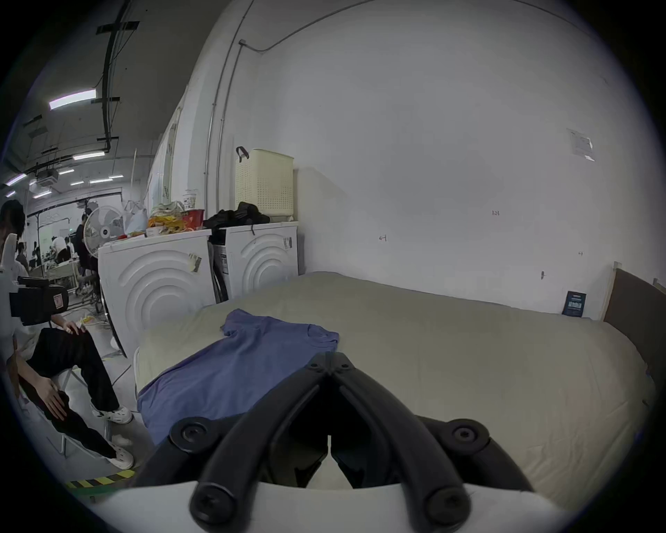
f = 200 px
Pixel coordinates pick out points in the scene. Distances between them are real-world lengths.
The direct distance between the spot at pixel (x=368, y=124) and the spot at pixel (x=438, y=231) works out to 810 millimeters.
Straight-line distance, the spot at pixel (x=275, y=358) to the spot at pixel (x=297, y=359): 58 millimeters.
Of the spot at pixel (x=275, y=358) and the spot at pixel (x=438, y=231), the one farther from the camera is the spot at pixel (x=438, y=231).
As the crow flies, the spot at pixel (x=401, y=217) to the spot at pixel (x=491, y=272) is 600 millimeters.
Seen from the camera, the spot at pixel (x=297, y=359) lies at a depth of 487 millimeters.
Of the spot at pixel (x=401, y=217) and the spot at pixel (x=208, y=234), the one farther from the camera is the spot at pixel (x=401, y=217).
